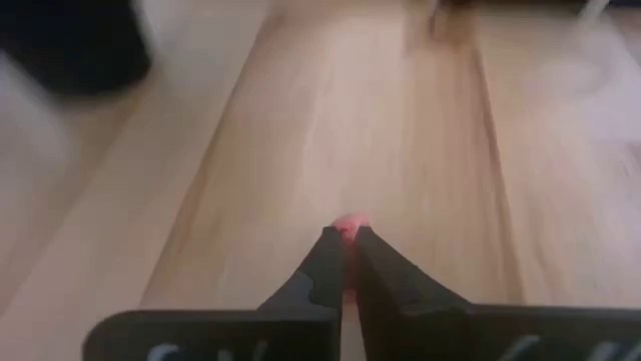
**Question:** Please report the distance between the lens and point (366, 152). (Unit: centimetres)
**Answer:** 15.5

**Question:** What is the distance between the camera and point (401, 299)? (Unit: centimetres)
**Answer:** 6.1

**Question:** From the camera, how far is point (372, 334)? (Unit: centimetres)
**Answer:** 7.8

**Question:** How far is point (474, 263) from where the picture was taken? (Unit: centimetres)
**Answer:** 12.6

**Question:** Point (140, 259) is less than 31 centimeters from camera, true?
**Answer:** Yes

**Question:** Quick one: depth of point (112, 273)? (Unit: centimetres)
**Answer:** 12.2

